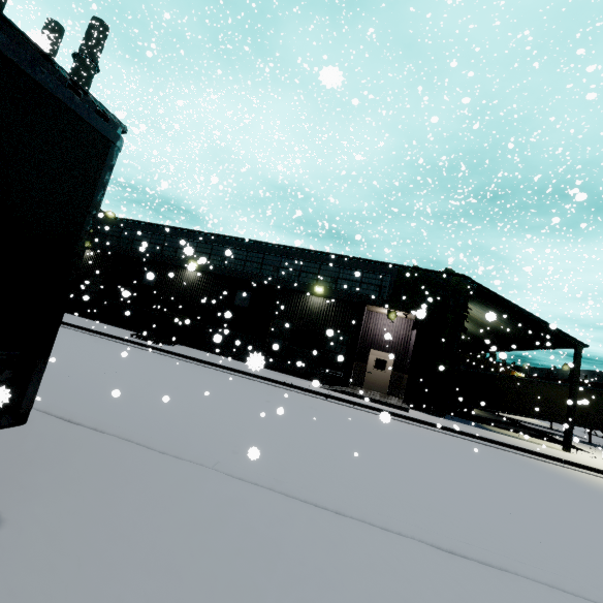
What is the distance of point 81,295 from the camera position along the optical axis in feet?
79.3

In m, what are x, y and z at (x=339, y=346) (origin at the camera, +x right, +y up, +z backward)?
(2.22, -2.69, -19.98)

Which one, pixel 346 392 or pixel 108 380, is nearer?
pixel 108 380

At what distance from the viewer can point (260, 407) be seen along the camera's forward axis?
35.8 ft

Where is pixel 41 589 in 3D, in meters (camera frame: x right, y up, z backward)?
(-1.82, -2.01, -2.31)

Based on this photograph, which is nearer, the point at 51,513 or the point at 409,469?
the point at 51,513

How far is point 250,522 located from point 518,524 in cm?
583

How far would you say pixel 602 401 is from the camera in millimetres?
23864

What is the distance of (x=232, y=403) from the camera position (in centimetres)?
1049

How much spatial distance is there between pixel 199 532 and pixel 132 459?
172 centimetres

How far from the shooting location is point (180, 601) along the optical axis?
254cm

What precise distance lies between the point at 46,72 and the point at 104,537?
389 centimetres

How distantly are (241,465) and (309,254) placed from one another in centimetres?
1639

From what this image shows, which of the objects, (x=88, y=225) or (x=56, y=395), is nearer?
(x=88, y=225)

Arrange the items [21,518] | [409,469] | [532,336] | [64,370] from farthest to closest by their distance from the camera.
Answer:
[532,336] > [64,370] > [409,469] > [21,518]

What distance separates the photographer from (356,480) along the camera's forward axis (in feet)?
22.0

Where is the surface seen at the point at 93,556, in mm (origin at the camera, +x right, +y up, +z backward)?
(-1717, -2095, -2725)

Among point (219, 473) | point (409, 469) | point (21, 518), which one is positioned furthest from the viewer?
point (409, 469)

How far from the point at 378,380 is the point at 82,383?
16.8 metres

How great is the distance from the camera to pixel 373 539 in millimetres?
4137

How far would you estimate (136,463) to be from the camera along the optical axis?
4477 mm

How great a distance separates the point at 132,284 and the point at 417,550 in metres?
23.9

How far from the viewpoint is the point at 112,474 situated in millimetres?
4026
